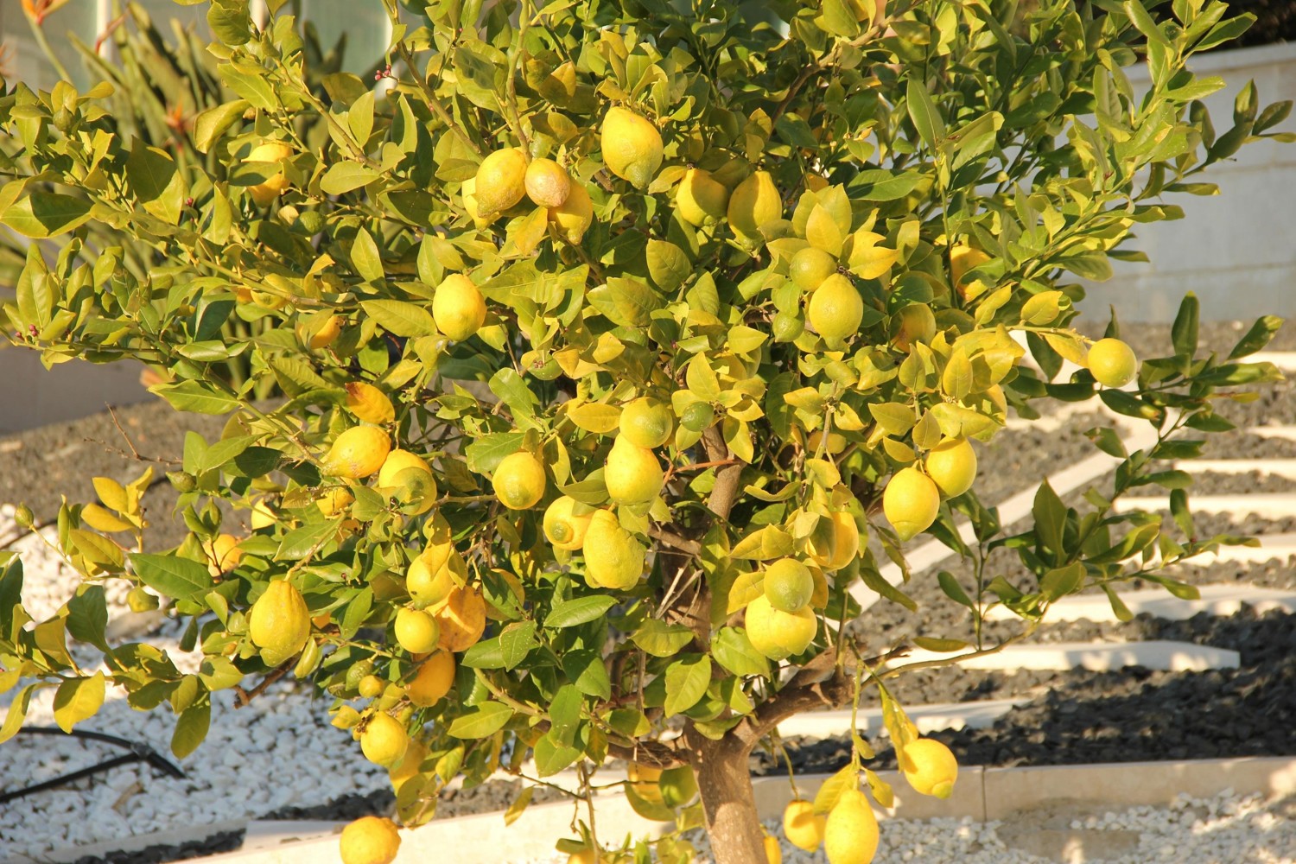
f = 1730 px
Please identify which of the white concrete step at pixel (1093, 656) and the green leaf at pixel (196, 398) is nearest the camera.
The green leaf is nearer.
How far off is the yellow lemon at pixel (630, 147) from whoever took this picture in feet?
It's roughly 5.0 feet from the lens.
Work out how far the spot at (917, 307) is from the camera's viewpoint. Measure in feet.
Its depth is about 5.2 feet.
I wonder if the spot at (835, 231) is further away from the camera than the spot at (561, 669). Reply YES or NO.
NO
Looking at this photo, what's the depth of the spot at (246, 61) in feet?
Estimated at 5.6 feet.
